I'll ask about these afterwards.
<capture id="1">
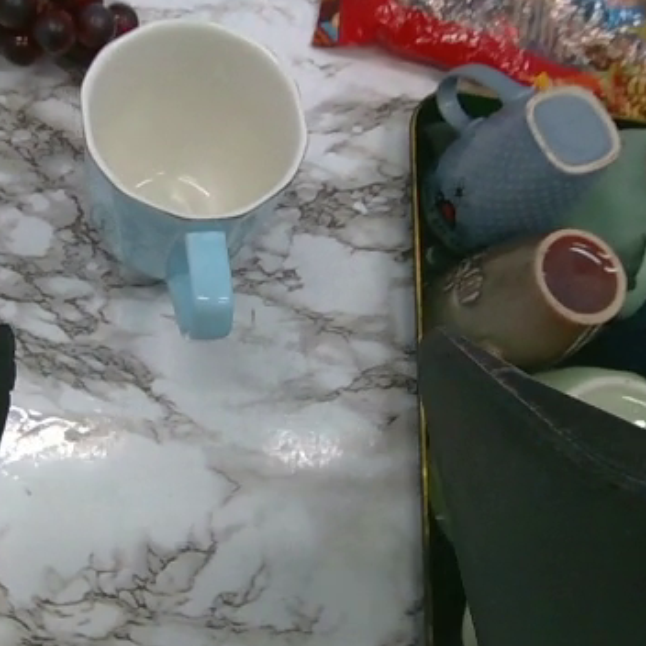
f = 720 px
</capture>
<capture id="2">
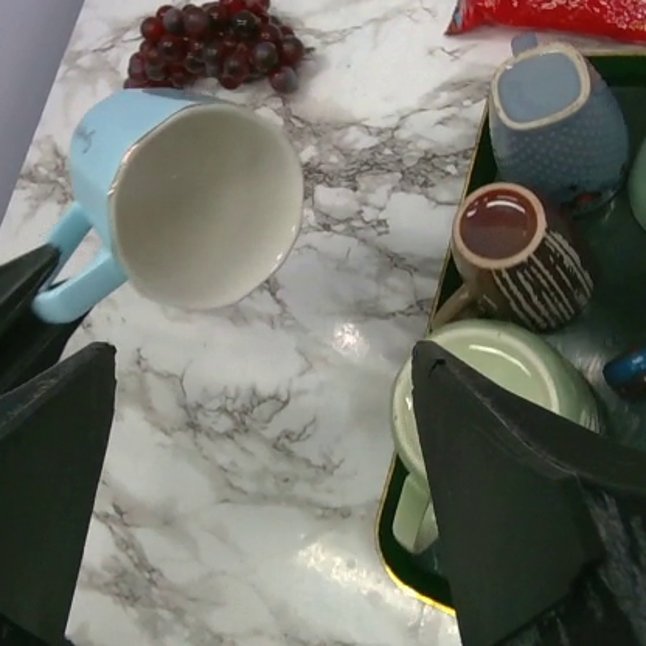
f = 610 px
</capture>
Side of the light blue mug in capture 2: left.
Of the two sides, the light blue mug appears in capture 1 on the left.
